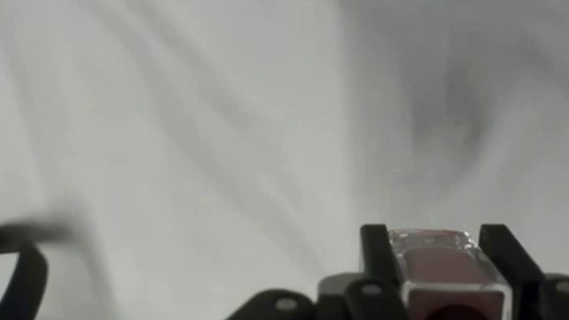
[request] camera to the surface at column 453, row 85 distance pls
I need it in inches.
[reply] 9.2
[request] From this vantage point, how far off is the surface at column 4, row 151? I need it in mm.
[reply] 280
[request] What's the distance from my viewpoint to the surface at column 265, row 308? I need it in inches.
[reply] 4.6
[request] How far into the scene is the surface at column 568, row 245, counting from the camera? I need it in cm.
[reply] 25.4
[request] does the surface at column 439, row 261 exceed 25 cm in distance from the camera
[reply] No.
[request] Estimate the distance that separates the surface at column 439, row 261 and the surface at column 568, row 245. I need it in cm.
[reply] 14.0
